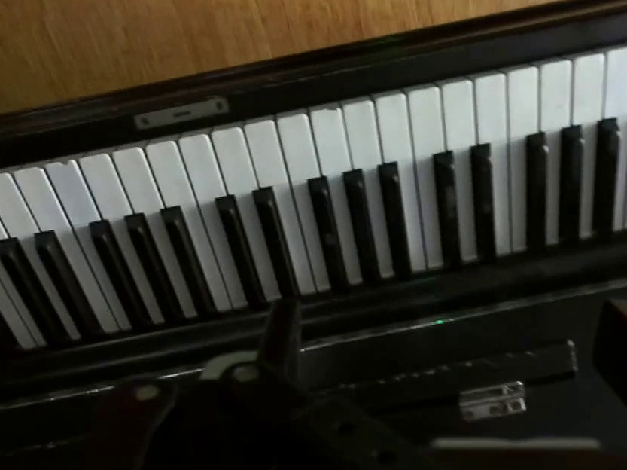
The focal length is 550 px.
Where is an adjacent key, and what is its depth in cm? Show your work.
Pixel: (101, 232)
Edge pixels: (96, 221), (143, 329)
Apparent span = √((143 − 96)² + (329 − 221)²) = 118 px
True span ≈ 9.6 cm
Depth = focal length × true span / apparent span = 550 × 9.6 / 118 = 44.7 cm
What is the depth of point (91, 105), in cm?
41.2
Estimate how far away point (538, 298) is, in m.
0.444
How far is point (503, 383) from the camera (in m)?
0.369
